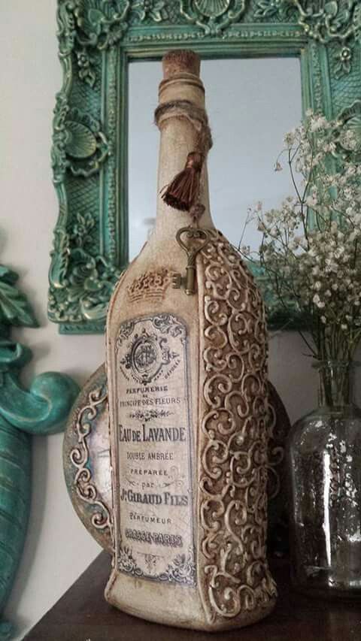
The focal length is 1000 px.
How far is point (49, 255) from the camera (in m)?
0.779
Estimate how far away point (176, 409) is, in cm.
52.5
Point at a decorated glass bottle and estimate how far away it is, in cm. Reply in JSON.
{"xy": [186, 397], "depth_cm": 52.3}
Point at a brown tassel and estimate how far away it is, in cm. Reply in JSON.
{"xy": [185, 184], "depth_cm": 55.7}
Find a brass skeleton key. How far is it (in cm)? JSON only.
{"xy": [191, 255], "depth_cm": 54.2}
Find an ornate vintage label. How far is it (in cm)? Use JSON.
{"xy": [154, 451], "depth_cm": 52.7}
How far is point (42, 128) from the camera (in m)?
0.804
